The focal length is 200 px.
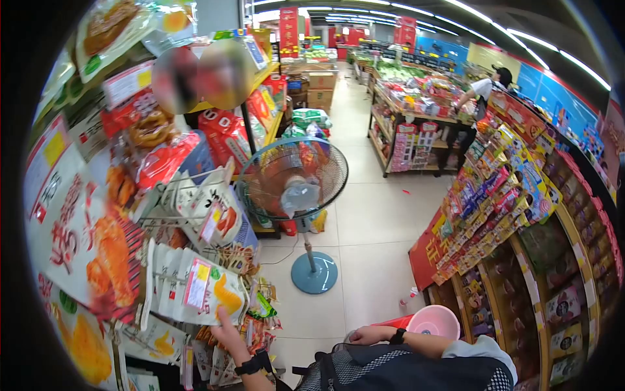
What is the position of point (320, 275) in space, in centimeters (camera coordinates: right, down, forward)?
(-6.6, 65.0, 156.5)

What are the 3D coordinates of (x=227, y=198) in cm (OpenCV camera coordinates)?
(-34.3, 0.4, 61.9)

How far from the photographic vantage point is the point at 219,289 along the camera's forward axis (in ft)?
1.32

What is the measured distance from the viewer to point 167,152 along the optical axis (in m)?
0.31

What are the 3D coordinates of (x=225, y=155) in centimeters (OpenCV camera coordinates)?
(-61.6, -24.6, 107.0)

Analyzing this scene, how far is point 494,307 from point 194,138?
53.00 inches

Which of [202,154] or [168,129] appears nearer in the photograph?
[168,129]

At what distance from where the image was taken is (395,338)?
0.42m

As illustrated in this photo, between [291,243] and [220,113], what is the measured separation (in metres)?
1.16

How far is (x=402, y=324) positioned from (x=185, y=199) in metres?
1.14

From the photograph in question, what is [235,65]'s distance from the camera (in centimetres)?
93.3

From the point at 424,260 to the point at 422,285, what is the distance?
9.00 inches

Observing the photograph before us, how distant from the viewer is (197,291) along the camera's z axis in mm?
270

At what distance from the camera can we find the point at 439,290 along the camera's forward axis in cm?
128.9

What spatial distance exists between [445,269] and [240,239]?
1351 mm

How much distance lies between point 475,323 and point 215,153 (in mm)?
1869

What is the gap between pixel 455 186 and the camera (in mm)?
992

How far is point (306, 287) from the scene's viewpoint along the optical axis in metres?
1.42

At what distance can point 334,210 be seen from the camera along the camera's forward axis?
2.04 m
